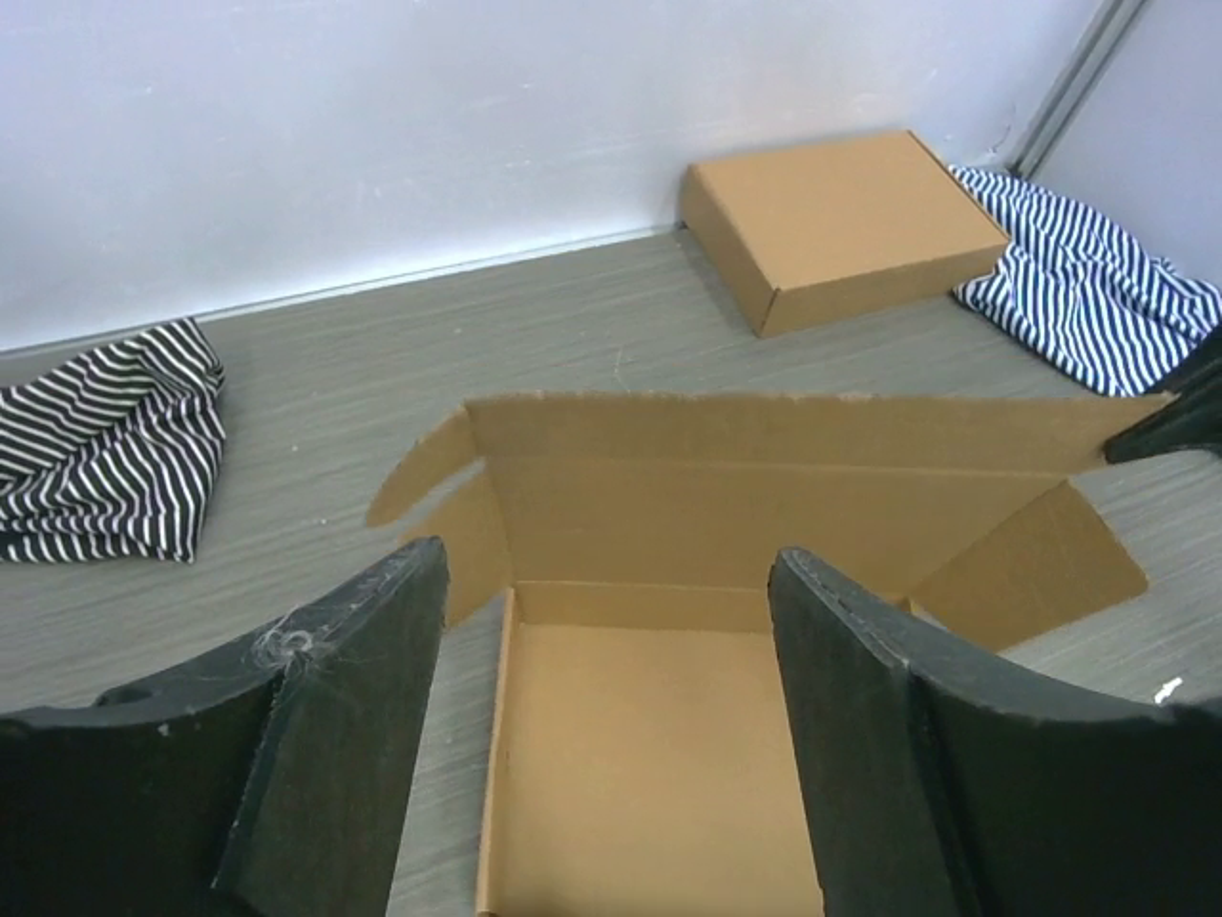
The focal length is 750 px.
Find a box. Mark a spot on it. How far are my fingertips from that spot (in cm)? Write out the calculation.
Where the fingertips would meet: at (600, 547), depth: about 14.9 cm
Box: at (821, 234), depth: about 68.3 cm
Ahead = object depth - fingertip depth = 68.3 - 14.9 = 53.4 cm
Right of the fingertips: about 19.5 cm
Down from the fingertips: about -22.6 cm
Distance = sqrt(ahead^2 + right^2 + down^2) = sqrt(53.4^2 + 19.5^2 + (-22.6)^2) = 61.2 cm
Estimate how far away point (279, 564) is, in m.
0.525
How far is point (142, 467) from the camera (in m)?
0.525
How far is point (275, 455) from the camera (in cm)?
57.2
